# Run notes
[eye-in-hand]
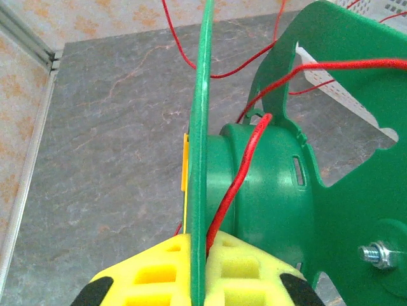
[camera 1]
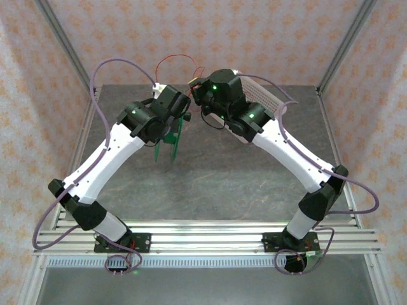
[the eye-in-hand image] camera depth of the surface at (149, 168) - 17.8 inches.
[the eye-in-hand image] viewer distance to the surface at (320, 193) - 4.7 inches.
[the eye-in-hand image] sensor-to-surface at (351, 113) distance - 16.3 inches.
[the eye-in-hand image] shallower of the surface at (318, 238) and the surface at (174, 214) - The surface at (318, 238).
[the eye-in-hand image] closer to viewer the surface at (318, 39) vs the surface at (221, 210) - The surface at (221, 210).
